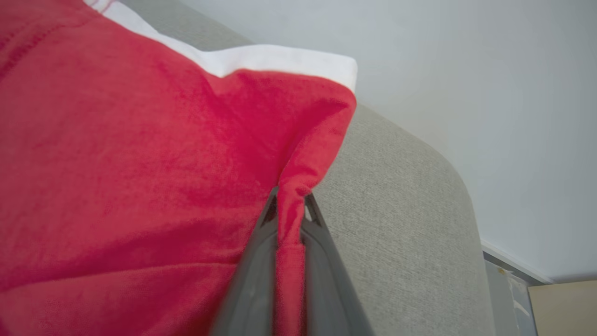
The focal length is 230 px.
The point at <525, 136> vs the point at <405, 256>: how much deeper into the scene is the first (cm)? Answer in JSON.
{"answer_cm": 19.1}

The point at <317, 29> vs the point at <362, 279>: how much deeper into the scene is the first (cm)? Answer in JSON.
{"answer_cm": 18.6}

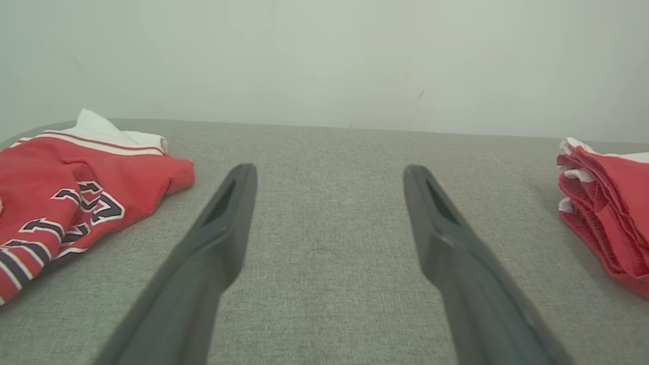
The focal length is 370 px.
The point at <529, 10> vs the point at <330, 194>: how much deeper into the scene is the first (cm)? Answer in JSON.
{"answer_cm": 26.3}

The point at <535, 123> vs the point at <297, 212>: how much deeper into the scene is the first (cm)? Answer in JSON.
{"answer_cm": 39.5}

